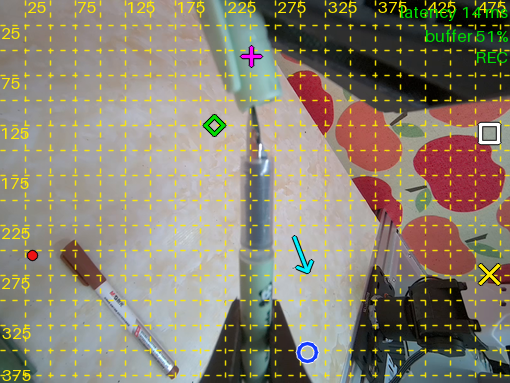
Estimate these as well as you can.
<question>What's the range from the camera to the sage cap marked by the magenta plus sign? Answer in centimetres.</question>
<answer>5.2</answer>
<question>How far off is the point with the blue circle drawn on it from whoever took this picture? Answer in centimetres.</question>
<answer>29.4</answer>
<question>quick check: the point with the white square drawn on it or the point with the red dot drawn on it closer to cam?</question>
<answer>point with the red dot drawn on it</answer>
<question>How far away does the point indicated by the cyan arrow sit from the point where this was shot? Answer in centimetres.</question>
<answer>34.9</answer>
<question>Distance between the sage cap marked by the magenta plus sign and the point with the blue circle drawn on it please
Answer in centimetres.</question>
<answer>34.5</answer>
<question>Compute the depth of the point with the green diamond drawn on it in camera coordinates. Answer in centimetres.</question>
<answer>34.1</answer>
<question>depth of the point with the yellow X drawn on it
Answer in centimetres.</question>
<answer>55.4</answer>
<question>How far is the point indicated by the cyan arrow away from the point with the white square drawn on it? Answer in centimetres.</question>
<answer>46.9</answer>
